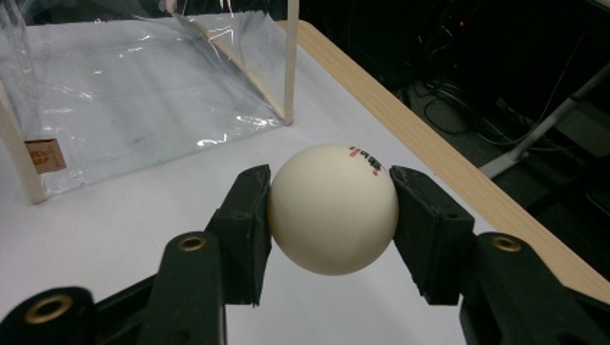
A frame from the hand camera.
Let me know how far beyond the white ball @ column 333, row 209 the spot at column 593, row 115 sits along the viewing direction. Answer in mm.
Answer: ~1079 millimetres
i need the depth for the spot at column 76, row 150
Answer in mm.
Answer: ~282 millimetres
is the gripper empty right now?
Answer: No, it's holding something.
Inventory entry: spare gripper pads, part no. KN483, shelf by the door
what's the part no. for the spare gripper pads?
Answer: KN483
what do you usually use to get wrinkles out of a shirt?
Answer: An iron
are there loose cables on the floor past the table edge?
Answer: Yes, some cables are lying on the floor beyond the table.
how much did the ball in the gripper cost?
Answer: Can't tell the ball's price from a photo.
